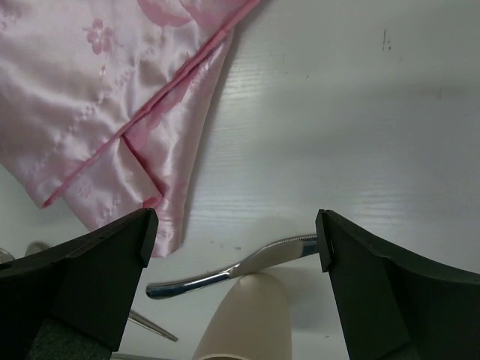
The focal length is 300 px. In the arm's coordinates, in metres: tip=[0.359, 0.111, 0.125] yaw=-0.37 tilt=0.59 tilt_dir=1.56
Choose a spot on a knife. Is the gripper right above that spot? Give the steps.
Knife: at (289, 249)
Spot straight below the gripper: (269, 160)
Gap right in the image ≈ 0.020 m
Gap up in the image ≈ -0.085 m
Image right, in the arm's axes = (cos(yaw), sin(yaw)) = (cos(-0.37), sin(-0.37)) = (0.932, -0.362)
Image up, in the arm's axes = (-sin(yaw), cos(yaw)) = (0.362, 0.932)
Move = gap right × image right + gap up × image up = 0.020 × (0.932, -0.362) + (-0.085) × (0.362, 0.932) = (-0.012, -0.086) m
New position = tip + move = (0.359, 0.111) + (-0.012, -0.086) = (0.347, 0.025) m
Length of the move = √((-0.012)² + (-0.086)²) = 0.087 m
Lined up (within 0.02 m)? 0.087 ≥ 0.02, so no
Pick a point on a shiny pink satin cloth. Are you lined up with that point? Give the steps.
Shiny pink satin cloth: at (109, 80)
Spot straight below the gripper: (269, 160)
Gap right in the image ≈ -0.134 m
Gap up in the image ≈ 0.065 m
Image right, in the arm's axes = (cos(yaw), sin(yaw)) = (cos(-0.37), sin(-0.37)) = (0.932, -0.362)
Image up, in the arm's axes = (-sin(yaw), cos(yaw)) = (0.362, 0.932)
Move = gap right × image right + gap up × image up = -0.134 × (0.932, -0.362) + 0.065 × (0.362, 0.932) = (-0.101, 0.109) m
New position = tip + move = (0.359, 0.111) + (-0.101, 0.109) = (0.258, 0.220) m
Length of the move = √((-0.101)² + 0.109²) = 0.149 m
Lined up (within 0.02 m)? 0.149 ≥ 0.02, so no
